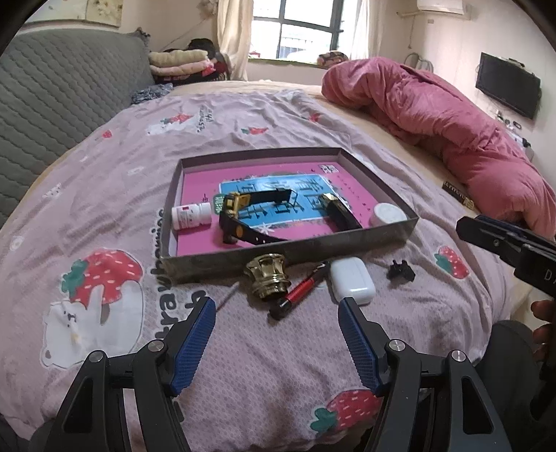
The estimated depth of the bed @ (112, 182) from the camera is 32.7 centimeters.
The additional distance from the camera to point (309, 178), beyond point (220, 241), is 12.4 centimeters.
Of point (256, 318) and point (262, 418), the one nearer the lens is point (262, 418).
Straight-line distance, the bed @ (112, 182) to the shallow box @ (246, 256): 32.4 centimeters.
